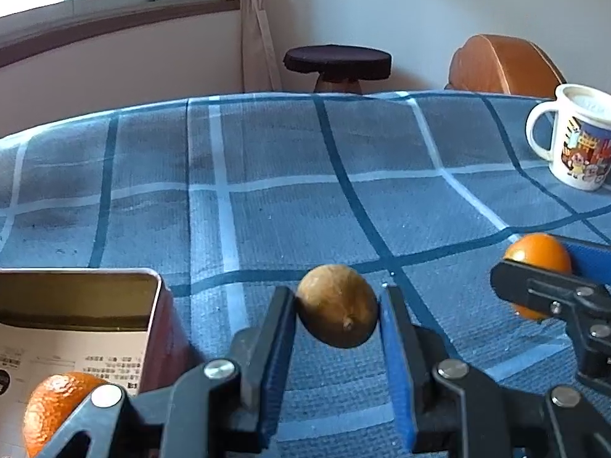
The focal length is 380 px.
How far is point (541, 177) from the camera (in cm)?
37.7
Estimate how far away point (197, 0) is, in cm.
170.2
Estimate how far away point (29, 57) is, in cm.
80.8
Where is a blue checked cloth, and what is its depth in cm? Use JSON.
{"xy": [285, 175], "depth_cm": 31.7}
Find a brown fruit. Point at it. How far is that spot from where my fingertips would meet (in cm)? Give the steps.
Where the fingertips would meet: pixel (335, 300), depth ≈ 13.1 cm
Brown fruit: pixel (338, 314), depth ≈ 11.2 cm
Forward = object depth − fingertip depth = 11.2 − 13.1 = -1.9 cm
Right of the fingertips ≈ 0.1 cm
Down from the fingertips ≈ -0.1 cm
Straight-line distance = √(forward² + right² + down²) = √((-1.9)² + 0.1² + (-0.1)²) = 1.9 cm
